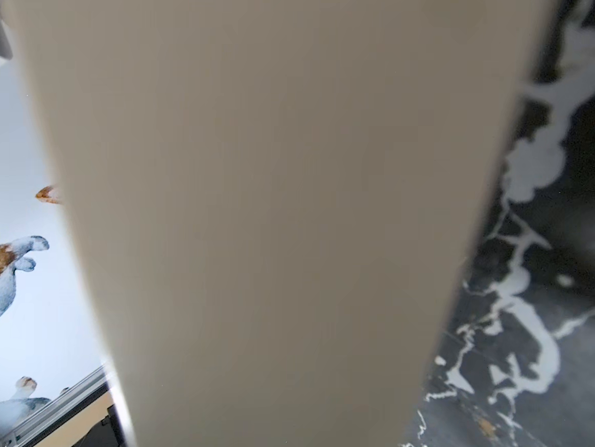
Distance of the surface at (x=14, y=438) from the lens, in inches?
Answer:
23.1
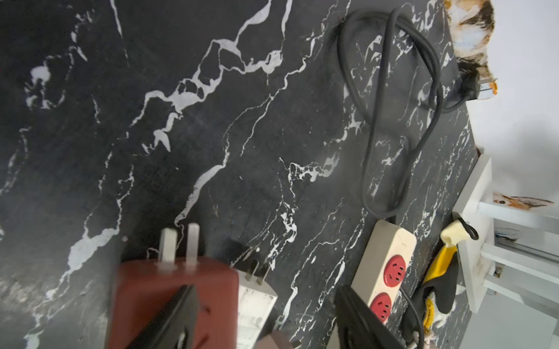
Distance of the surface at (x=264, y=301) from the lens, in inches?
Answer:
6.4
